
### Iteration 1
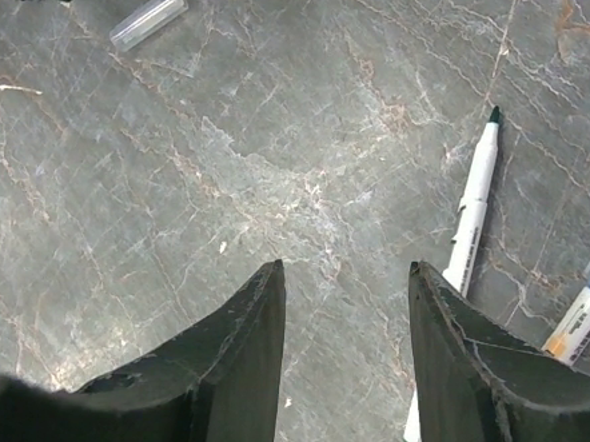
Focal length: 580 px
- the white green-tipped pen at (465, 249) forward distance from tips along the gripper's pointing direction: 3.9 cm
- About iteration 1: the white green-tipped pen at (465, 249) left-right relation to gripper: right

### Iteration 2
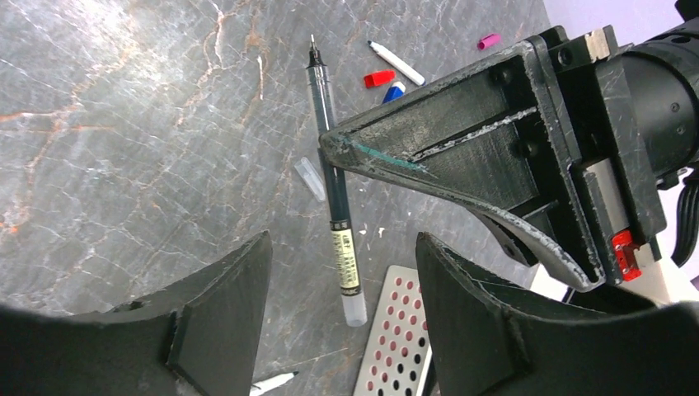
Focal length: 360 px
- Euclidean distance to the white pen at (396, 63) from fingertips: 27.1 cm

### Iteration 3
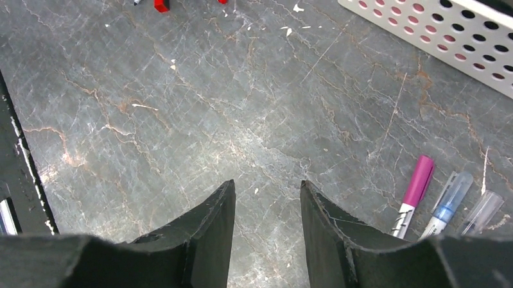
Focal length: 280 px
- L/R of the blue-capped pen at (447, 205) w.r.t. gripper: right

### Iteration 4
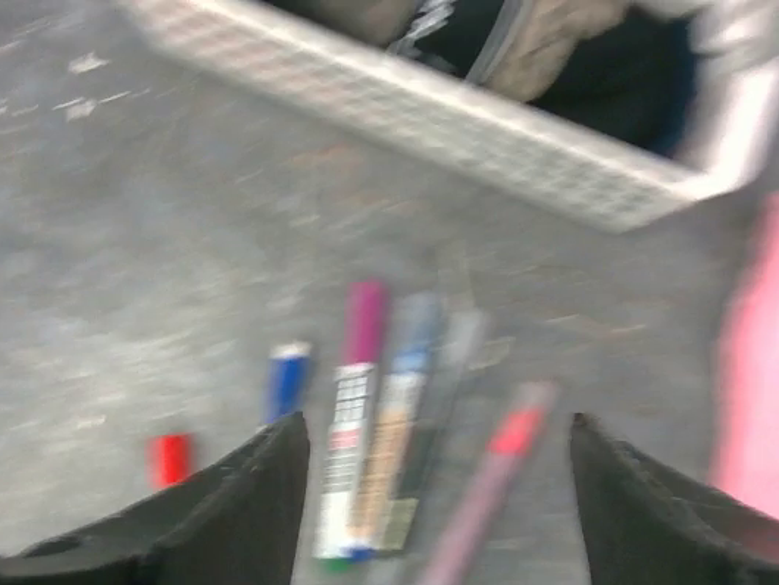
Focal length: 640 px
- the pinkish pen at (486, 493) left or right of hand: right
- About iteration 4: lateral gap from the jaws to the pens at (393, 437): left by 2.4 cm
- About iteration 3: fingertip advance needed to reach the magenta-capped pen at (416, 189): 3.7 cm
